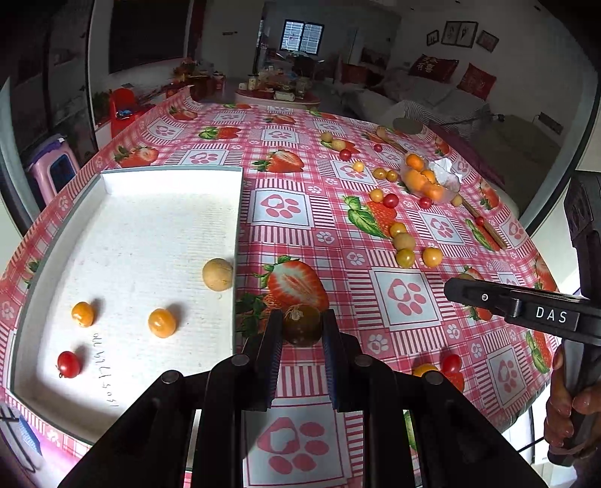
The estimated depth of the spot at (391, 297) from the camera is 21.6cm.
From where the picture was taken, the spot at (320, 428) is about 13.0cm away.
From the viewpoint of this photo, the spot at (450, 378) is 16.3cm away.
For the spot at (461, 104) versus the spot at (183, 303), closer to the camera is the spot at (183, 303).
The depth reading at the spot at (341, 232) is 26.3cm.
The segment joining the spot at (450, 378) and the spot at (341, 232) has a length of 19.7cm.
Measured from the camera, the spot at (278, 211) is 26.5cm away.
